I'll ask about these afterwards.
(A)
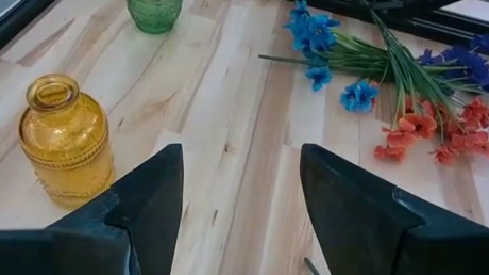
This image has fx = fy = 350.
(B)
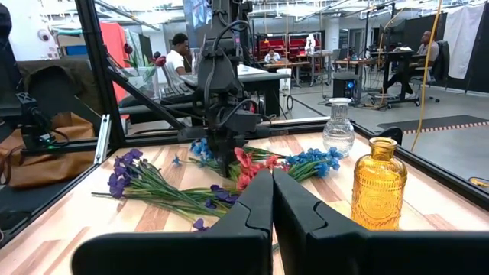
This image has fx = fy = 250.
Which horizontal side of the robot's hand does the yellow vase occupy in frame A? Left
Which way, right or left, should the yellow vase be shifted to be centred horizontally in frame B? Left
